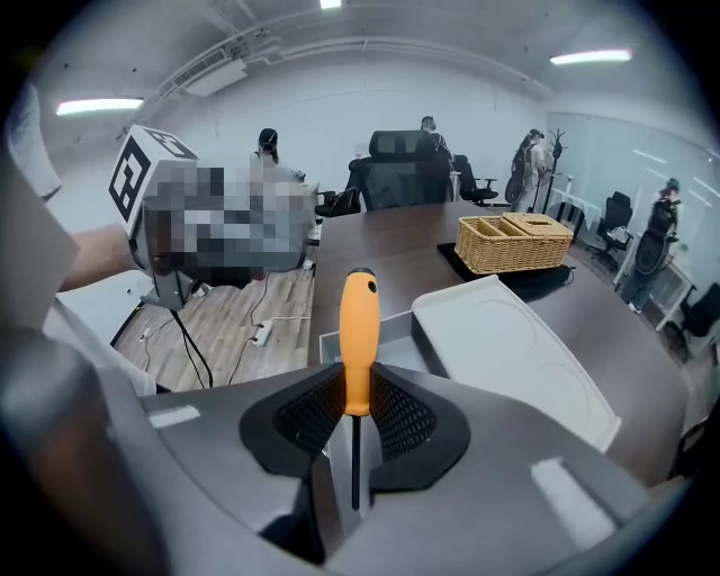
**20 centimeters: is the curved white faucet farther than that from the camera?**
I can't tell, because I don't see any curved white faucet.

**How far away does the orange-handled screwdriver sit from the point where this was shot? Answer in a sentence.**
The camera's distance to the orange-handled screwdriver comes out to 11.1 centimeters.

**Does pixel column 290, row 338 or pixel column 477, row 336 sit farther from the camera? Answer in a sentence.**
Between pixel column 290, row 338 and pixel column 477, row 336, the object deeper in the scene is pixel column 290, row 338.

